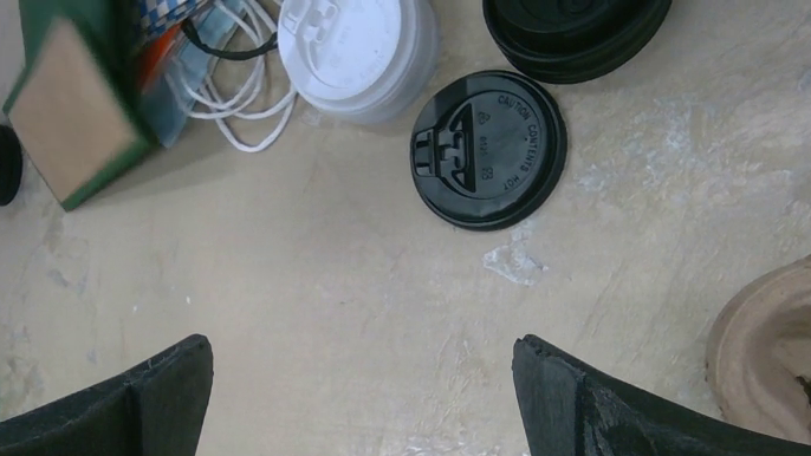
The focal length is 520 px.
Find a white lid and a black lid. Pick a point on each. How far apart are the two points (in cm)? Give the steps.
White lid: at (338, 34), depth ≈ 29.3 cm
Black lid: at (488, 141), depth ≈ 28.2 cm
Offset across the image ≈ 10.5 cm
Depth offset = 29.3 − 28.2 = 1.1 cm
Distance = √(offset across the image² + depth offset²) = √(10.5² + 1.1²) = 10.6 cm
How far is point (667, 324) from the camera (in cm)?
25.6
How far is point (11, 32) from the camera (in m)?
0.548
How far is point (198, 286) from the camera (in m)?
0.422
